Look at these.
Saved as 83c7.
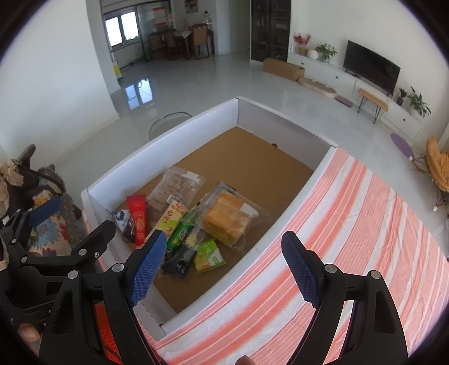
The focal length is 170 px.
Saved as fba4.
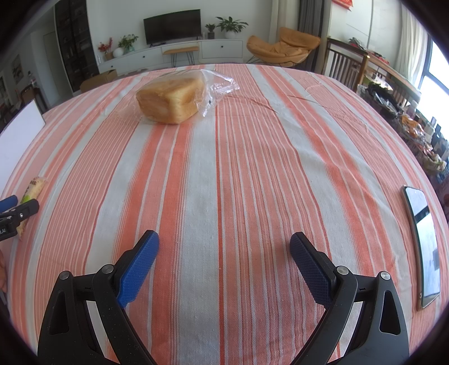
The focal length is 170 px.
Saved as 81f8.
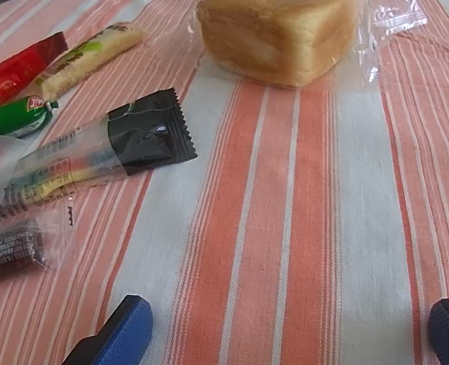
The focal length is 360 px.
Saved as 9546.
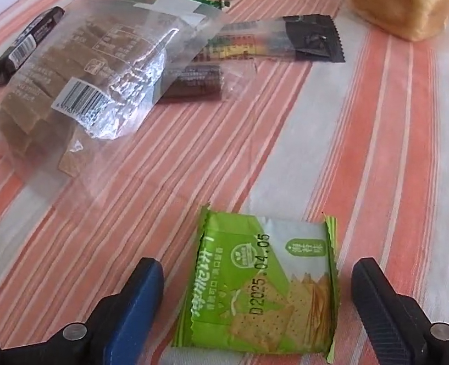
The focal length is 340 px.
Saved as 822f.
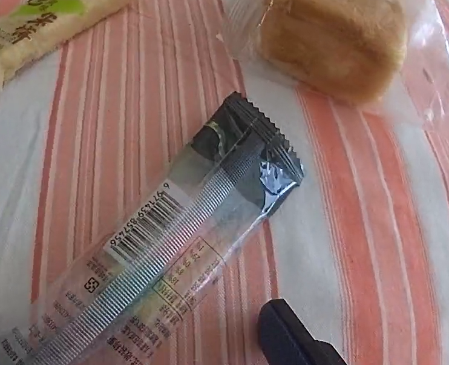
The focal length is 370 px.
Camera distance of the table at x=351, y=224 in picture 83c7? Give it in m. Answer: 0.31 m
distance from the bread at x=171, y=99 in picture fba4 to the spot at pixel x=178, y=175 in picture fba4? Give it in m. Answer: 0.09 m
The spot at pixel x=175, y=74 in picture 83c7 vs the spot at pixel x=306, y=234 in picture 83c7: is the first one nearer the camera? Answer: no
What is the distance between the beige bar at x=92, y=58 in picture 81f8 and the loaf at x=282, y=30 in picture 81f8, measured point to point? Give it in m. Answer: 0.13 m
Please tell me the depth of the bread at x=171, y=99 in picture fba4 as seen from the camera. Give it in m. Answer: 0.17 m
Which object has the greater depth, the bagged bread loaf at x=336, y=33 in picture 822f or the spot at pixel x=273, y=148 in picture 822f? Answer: the bagged bread loaf at x=336, y=33 in picture 822f
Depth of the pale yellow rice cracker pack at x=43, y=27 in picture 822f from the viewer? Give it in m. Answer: 0.14 m
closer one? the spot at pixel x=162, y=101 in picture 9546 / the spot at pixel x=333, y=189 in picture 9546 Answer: the spot at pixel x=333, y=189 in picture 9546
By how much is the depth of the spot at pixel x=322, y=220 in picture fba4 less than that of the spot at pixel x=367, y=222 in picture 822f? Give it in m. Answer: 0.02 m
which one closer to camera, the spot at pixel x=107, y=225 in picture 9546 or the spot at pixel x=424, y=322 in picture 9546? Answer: the spot at pixel x=424, y=322 in picture 9546
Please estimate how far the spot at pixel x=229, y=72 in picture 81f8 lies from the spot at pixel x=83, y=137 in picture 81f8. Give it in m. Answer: 0.09 m
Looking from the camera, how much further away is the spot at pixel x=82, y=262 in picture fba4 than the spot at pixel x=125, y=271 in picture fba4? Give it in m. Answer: 0.03 m
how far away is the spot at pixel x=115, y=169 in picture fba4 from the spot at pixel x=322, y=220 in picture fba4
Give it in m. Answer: 0.20 m
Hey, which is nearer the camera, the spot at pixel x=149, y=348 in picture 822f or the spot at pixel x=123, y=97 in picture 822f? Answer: the spot at pixel x=149, y=348 in picture 822f
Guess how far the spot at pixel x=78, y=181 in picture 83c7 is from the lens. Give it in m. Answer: 1.10 m
